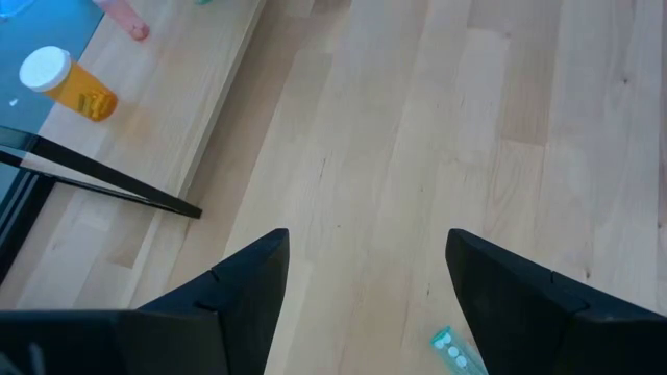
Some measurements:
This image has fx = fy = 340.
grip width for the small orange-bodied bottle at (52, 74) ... 4.0 cm
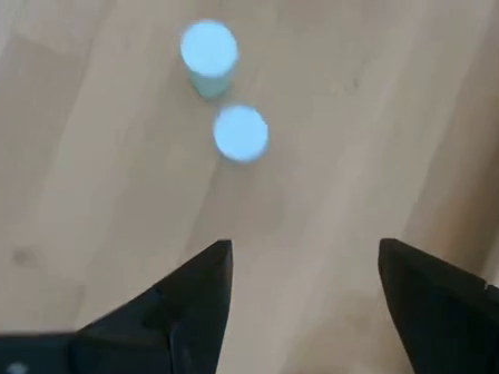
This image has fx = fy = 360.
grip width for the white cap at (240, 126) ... 2.6 cm
